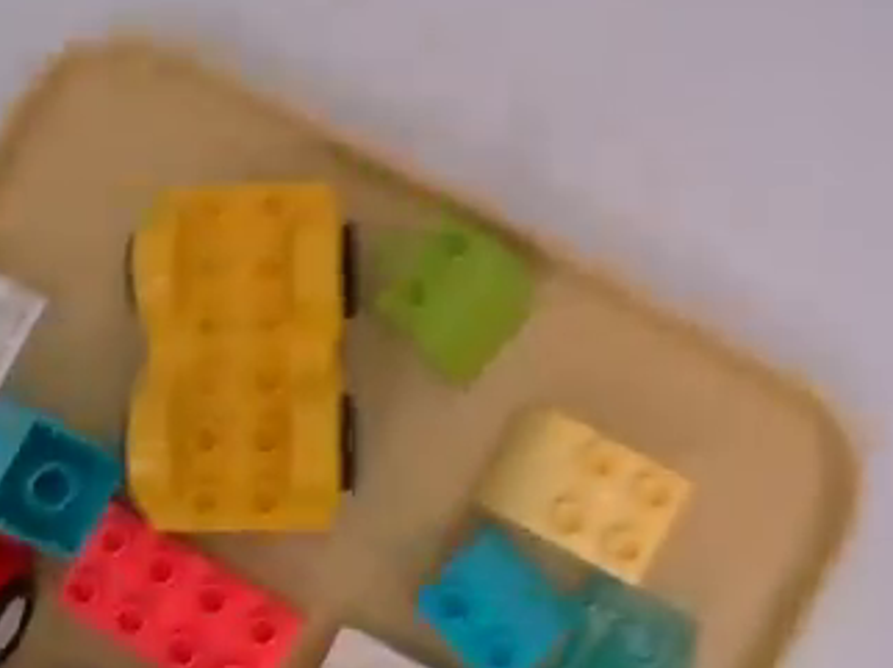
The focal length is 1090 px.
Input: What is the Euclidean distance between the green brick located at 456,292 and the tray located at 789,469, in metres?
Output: 0.109 metres.
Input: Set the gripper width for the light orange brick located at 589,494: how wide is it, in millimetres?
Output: 33 millimetres.
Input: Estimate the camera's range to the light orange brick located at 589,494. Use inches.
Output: 11.6 inches.
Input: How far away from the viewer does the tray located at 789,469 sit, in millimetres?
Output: 310 millimetres.
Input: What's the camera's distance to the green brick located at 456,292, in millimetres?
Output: 297 millimetres.
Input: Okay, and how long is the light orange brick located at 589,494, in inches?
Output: 2.0 inches.
